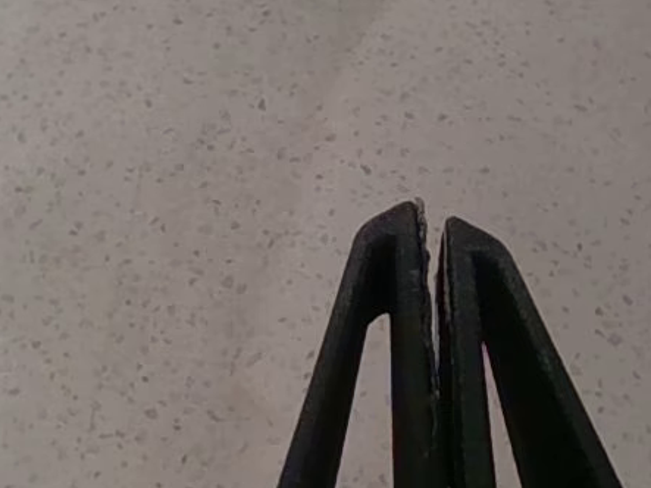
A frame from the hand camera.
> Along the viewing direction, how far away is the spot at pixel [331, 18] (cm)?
It's about 39.0cm away.
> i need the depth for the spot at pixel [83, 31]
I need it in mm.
Roughly 382mm from the viewpoint.
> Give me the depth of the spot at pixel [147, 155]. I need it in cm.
The camera is 35.0cm from the spot at pixel [147, 155].
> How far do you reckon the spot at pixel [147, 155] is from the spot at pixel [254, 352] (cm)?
I'd say 8.9cm.
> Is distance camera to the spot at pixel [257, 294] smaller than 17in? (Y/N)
Y.
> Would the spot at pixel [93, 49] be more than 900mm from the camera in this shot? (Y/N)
N.
